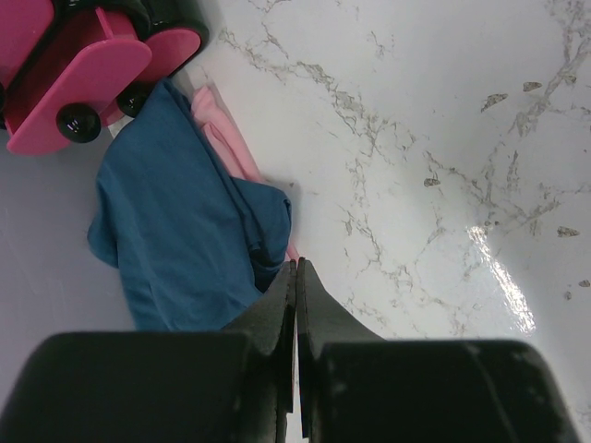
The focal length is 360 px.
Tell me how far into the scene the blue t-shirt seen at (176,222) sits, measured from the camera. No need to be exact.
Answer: About 343 millimeters.
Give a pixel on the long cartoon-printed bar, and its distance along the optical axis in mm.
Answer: No long cartoon-printed bar visible.
